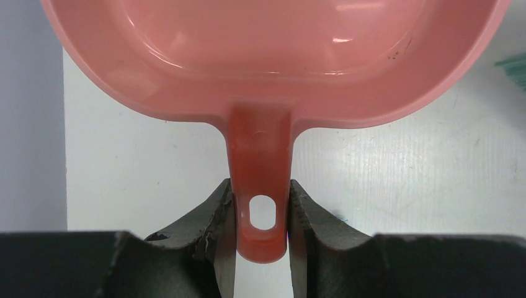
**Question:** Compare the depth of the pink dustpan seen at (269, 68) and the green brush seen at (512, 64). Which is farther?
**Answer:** The green brush lies farther out.

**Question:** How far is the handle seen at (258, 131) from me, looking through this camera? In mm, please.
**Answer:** 113 mm from the camera.

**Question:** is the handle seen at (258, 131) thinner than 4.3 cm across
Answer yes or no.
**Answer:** Yes.

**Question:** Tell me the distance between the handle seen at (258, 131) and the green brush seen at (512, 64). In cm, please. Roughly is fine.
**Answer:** Just about 31 cm.

